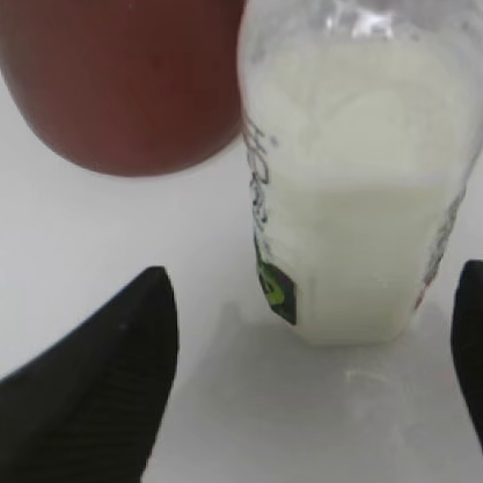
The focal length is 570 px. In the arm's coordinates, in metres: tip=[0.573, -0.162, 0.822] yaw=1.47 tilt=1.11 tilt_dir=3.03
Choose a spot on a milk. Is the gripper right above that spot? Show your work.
Milk: at (363, 168)
Spot straight below the gripper: (312, 401)
Error right in the image ≈ 0.008 m
Error up in the image ≈ 0.014 m
Image right, in the arm's axes = (cos(yaw), sin(yaw)) = (cos(1.47), sin(1.47)) = (0.101, 0.995)
Image up, in the arm's axes = (-sin(yaw), cos(yaw)) = (-0.995, 0.101)
Move = error right × image right + error up × image up = 0.008 × (0.101, 0.995) + 0.014 × (-0.995, 0.101) = (-0.013, 0.009) m
Goal = tip + move = (0.573, -0.162) + (-0.013, 0.009) = (0.560, -0.153) m
Distance to move = √((-0.013)² + 0.009²) = 0.016 m
Lined up (within 0.02 m)? 0.016 < 0.02, so yes
